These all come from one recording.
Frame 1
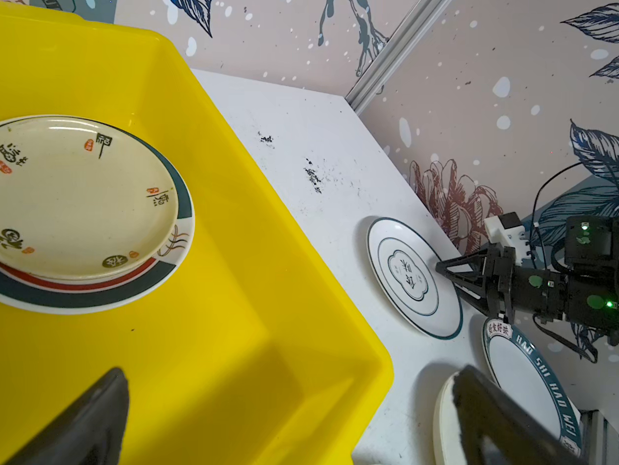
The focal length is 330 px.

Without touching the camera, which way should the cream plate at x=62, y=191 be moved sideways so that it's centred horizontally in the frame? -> Right
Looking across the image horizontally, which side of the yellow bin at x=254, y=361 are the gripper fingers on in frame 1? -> Right
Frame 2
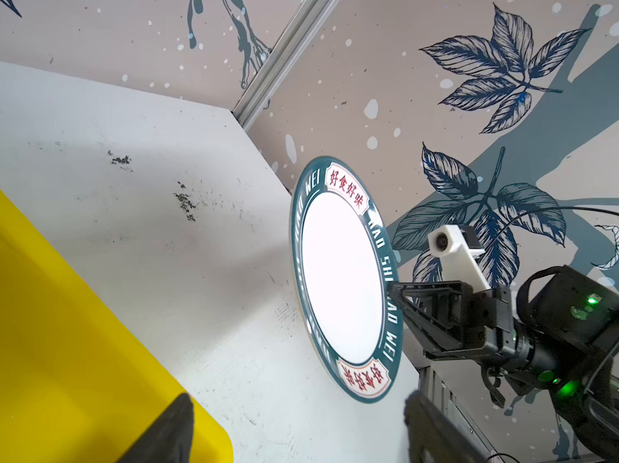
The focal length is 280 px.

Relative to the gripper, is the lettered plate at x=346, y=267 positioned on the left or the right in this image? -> Right
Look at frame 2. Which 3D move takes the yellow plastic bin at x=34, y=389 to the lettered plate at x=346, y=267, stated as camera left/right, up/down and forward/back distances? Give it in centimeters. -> Right by 22.6 centimeters, up by 7.6 centimeters, forward by 4.8 centimeters
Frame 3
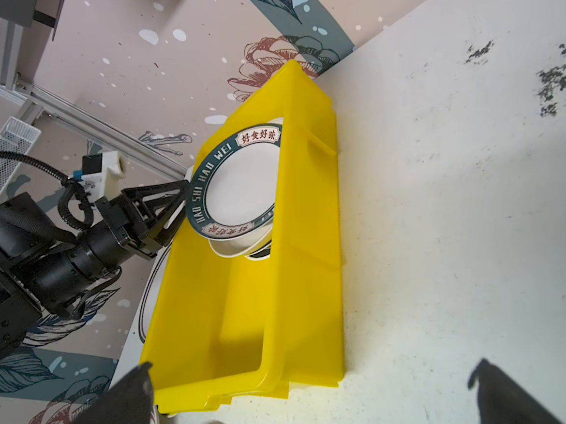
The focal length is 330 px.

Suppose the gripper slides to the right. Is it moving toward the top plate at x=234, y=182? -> Nope
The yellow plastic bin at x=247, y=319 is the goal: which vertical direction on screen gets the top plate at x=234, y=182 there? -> Down
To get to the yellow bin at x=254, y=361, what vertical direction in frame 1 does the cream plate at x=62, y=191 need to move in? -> Down
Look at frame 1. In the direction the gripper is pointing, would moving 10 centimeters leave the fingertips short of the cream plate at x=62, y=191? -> Yep
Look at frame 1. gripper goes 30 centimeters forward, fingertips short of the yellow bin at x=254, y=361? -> Nope
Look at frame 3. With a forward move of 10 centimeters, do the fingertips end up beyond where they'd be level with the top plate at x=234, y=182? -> Nope
